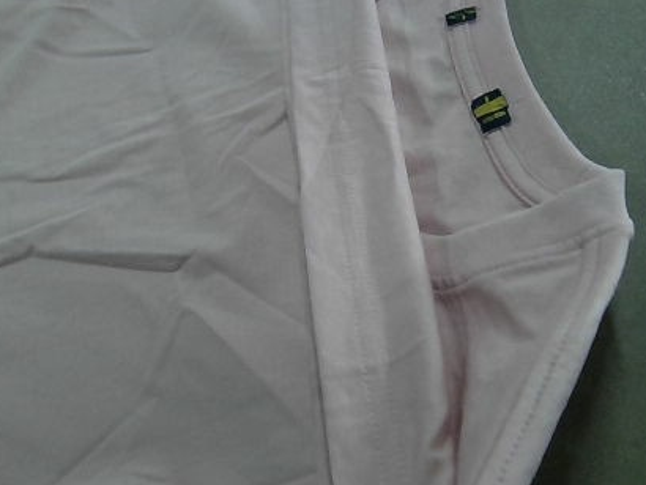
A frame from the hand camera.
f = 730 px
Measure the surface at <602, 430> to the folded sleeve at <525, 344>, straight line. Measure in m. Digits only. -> 0.033
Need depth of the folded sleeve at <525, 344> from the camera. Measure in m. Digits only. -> 0.215
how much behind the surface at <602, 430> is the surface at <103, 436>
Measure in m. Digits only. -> 0.047
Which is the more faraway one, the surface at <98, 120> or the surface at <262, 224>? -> surface at <98, 120>
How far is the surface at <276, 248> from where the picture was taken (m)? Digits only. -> 0.266
